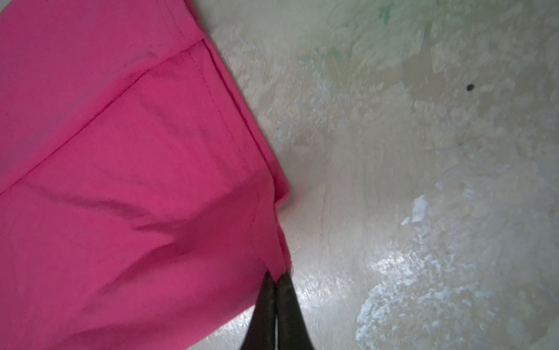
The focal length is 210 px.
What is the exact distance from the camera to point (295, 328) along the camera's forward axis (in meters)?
0.066

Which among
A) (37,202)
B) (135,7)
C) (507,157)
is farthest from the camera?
(37,202)

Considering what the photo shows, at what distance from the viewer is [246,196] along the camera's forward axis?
0.499 feet

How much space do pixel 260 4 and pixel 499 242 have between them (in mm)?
212

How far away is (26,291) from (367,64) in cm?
33.0

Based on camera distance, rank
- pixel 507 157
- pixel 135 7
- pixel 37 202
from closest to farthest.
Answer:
1. pixel 507 157
2. pixel 135 7
3. pixel 37 202

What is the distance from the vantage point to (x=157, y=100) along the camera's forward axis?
0.158 metres

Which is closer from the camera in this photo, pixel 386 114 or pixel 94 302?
pixel 386 114

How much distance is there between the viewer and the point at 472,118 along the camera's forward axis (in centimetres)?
13.2

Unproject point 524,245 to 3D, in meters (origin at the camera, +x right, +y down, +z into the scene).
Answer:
(0.147, 0.040, 0.132)

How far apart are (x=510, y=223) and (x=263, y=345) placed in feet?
0.533

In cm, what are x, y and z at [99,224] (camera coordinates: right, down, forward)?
(-14.6, 3.7, 16.9)

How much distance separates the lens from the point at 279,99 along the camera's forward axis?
0.486 feet

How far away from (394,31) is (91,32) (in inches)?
8.98

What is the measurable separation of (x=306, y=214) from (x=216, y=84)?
109 millimetres

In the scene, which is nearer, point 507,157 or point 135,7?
point 507,157

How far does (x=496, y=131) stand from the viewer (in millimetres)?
130

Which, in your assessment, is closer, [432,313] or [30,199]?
[432,313]

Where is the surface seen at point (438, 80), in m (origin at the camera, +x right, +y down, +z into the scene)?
(0.099, -0.056, 0.133)

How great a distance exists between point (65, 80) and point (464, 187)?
306 mm

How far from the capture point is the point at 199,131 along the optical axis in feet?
0.507

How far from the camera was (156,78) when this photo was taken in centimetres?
15.7

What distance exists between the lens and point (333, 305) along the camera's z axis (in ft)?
0.494
